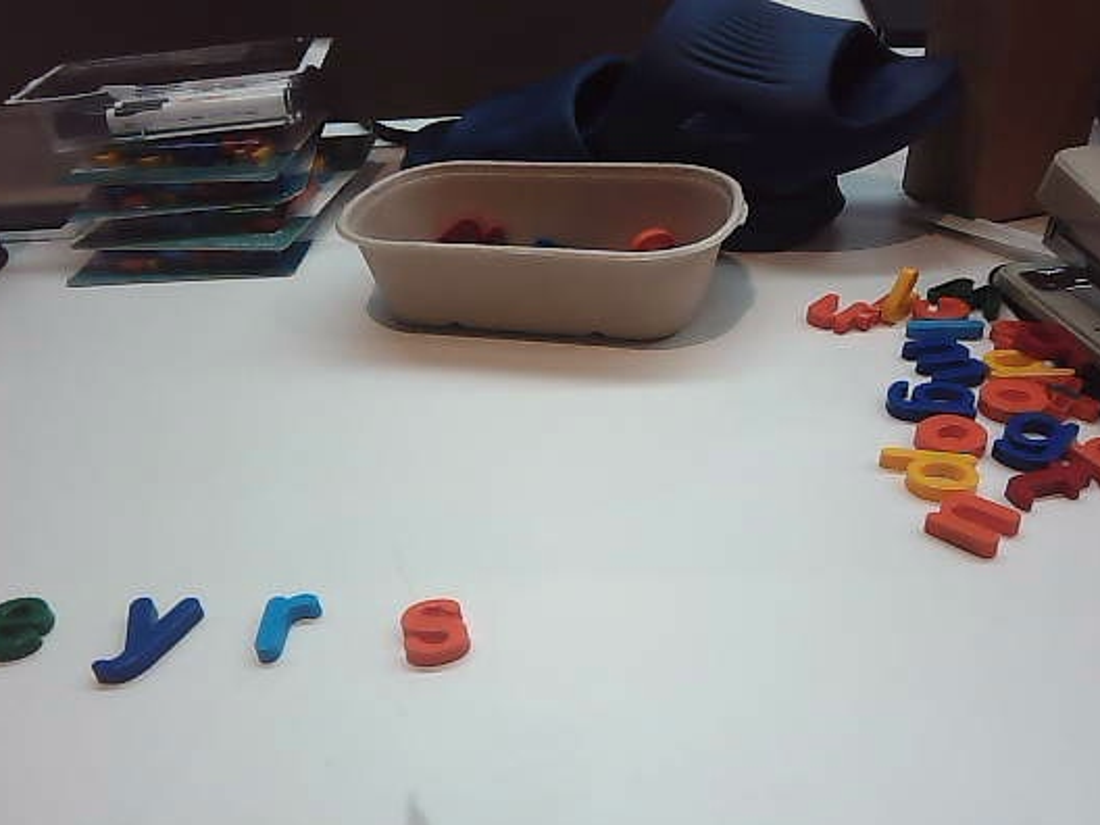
### So how long's the pale tray at (x=542, y=251) (cm)? Reply in plain English.
My estimate is 16.1cm.

### Camera-to-pale tray at (x=542, y=251) range (cm)? Reply in plain English.
Around 40.6cm.

